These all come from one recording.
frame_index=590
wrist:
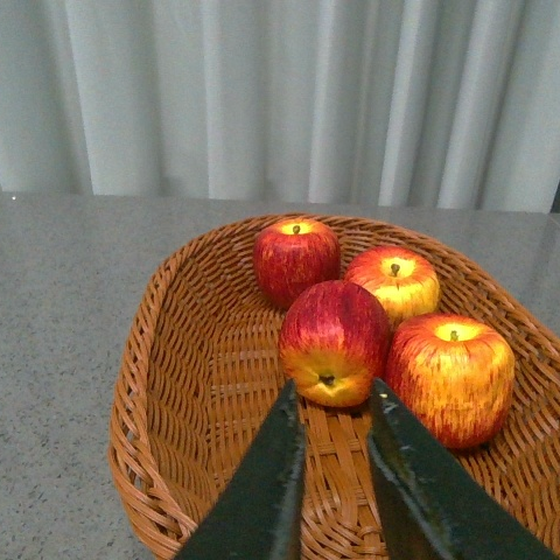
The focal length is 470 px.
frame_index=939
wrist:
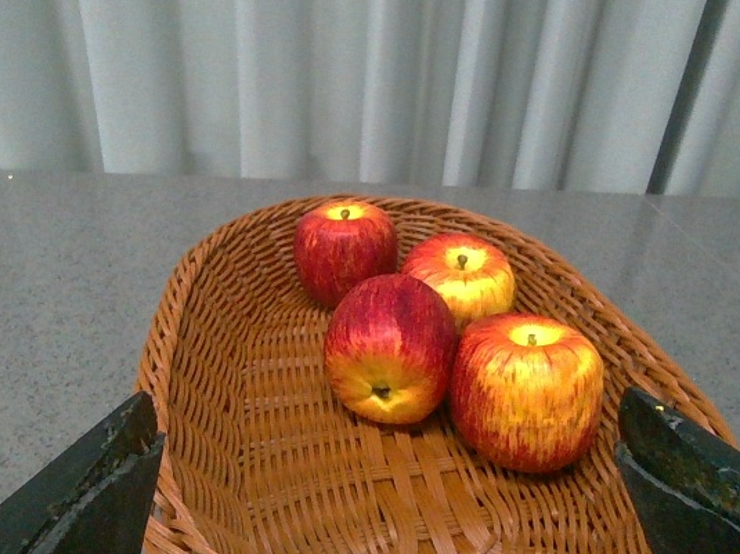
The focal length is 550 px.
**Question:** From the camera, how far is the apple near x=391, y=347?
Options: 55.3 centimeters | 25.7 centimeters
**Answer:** 25.7 centimeters

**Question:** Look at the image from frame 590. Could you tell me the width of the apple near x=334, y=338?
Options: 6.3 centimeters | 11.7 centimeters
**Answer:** 6.3 centimeters

